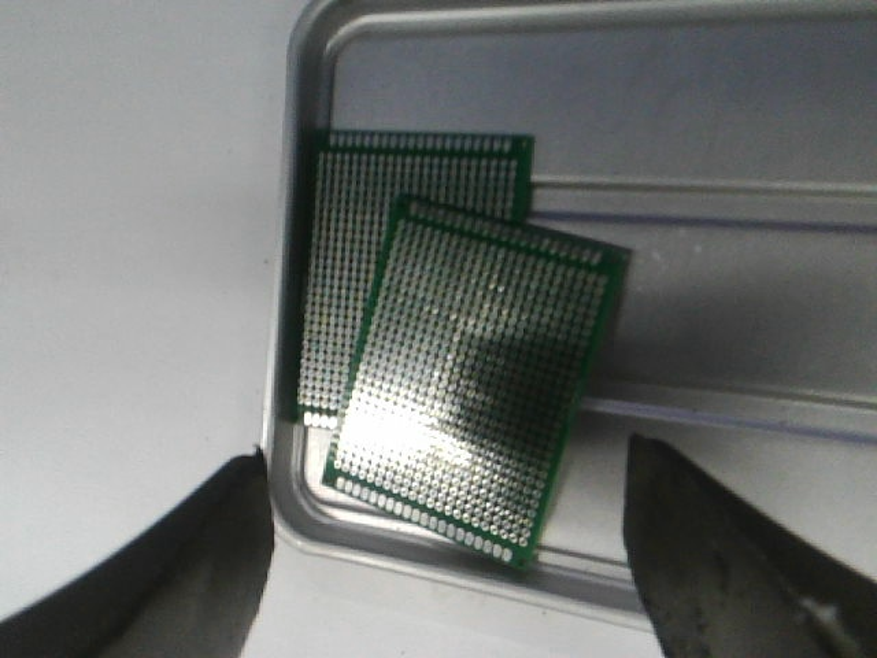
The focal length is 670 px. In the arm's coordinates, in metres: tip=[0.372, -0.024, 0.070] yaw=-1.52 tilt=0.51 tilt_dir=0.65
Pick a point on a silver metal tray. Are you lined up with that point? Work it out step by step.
Silver metal tray: pixel (705, 130)
Going straight down, the gripper lands at: (519, 449)
Error right in the picture ≈ 0.046 m
Error up in the picture ≈ 0.076 m
Picture right, in the arm's axes = (cos(yaw), sin(yaw)) = (cos(-1.52), sin(-1.52)) = (0.051, -0.999)
Picture up, in the arm's axes = (-sin(yaw), cos(yaw)) = (0.999, 0.051)
Move = error right × picture right + error up × picture up = 0.046 × (0.051, -0.999) + 0.076 × (0.999, 0.051) = (0.078, -0.042) m
Target = tip + move = (0.372, -0.024) + (0.078, -0.042) = (0.450, -0.066) m
Length of the move = √(0.078² + (-0.042)²) = 0.089 m
Lined up (within 0.02 m)? 0.089 ≥ 0.02, so no
